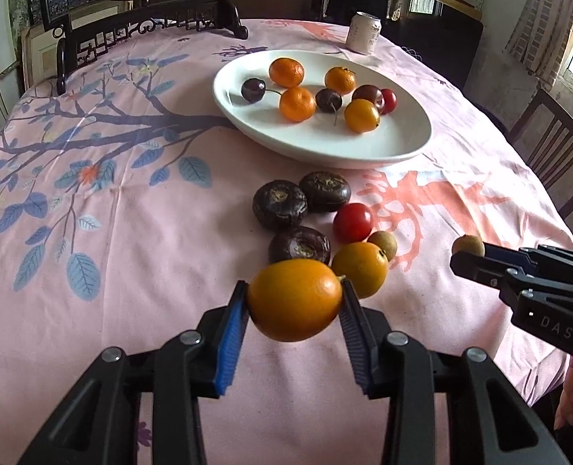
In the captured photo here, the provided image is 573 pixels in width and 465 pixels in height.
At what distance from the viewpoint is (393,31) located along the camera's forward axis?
1.886 meters

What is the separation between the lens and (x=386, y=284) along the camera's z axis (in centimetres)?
18.7

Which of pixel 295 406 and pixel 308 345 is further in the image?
pixel 308 345

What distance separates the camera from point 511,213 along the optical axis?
0.243 metres

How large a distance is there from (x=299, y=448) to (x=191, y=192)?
199 mm

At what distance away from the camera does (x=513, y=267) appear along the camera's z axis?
122 mm

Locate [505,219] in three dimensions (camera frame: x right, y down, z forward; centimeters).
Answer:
(25.4, -1.1, 24.0)

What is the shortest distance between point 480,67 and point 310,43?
140.4 cm

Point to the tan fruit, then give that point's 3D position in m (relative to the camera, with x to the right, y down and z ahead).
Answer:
(467,245), at (0.126, 0.011, 0.160)

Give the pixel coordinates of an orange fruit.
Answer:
(295, 306)

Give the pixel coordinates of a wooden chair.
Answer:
[559,144]

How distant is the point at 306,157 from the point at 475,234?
18.3cm

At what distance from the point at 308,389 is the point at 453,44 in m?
1.757

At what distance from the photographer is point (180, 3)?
0.365 metres

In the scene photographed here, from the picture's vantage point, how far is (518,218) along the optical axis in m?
0.239

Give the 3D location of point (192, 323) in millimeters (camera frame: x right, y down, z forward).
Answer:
(-58, 57, 155)

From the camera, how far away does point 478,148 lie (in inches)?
12.37

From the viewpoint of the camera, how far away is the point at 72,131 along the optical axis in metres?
0.243

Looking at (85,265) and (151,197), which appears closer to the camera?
(85,265)
